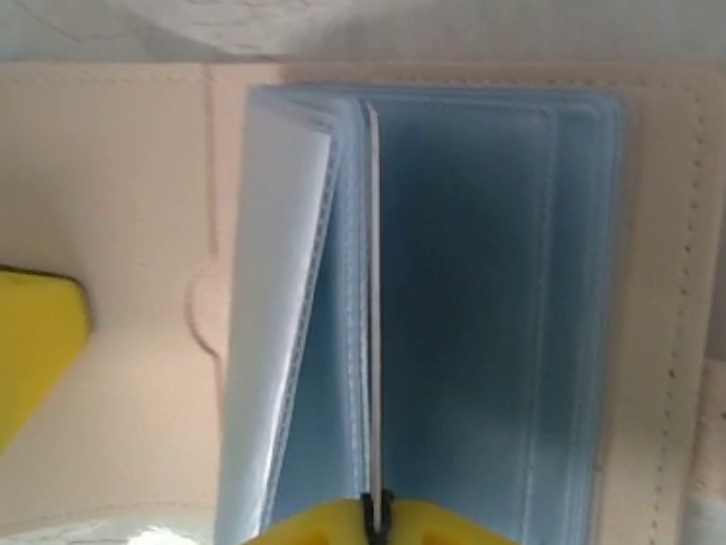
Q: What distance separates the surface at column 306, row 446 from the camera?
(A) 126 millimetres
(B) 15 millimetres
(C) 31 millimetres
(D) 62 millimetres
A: A
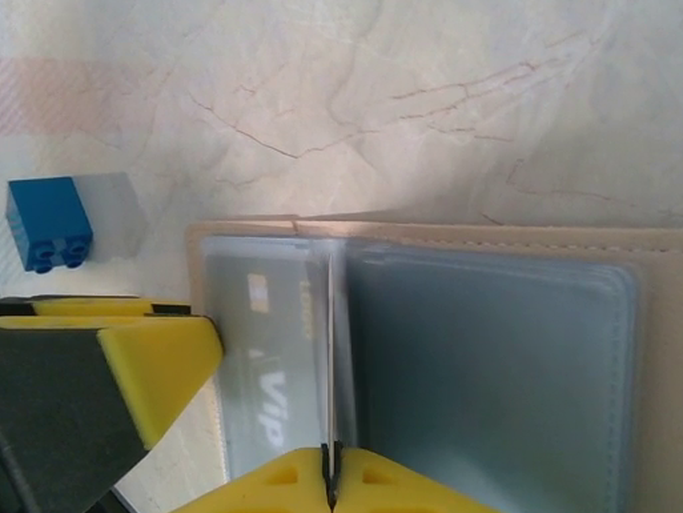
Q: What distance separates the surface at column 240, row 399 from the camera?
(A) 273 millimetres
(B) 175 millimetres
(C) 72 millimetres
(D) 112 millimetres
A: B
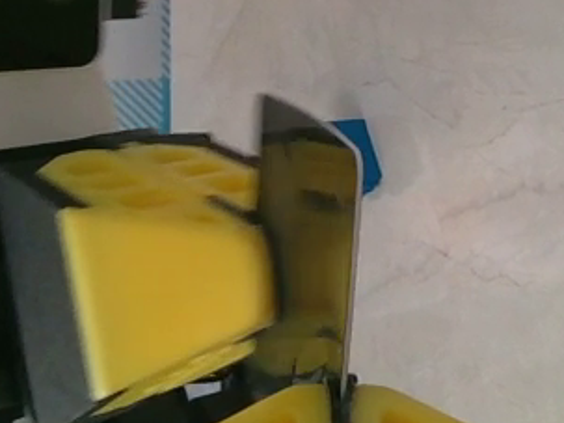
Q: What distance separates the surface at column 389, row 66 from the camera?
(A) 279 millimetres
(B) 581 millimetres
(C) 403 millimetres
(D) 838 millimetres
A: C
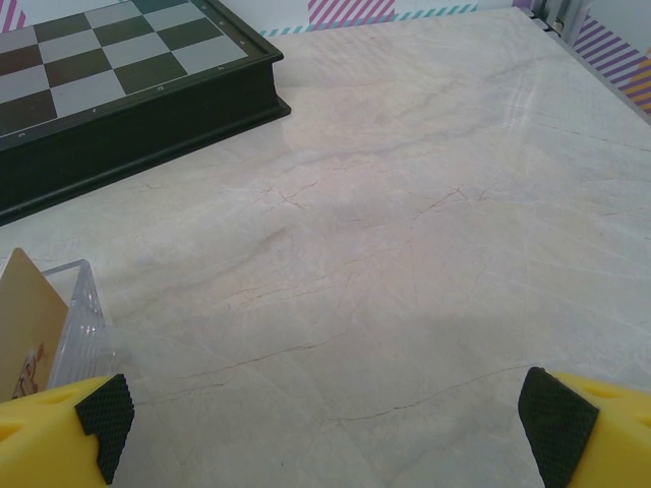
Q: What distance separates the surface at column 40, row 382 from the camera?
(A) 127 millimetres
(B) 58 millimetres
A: A
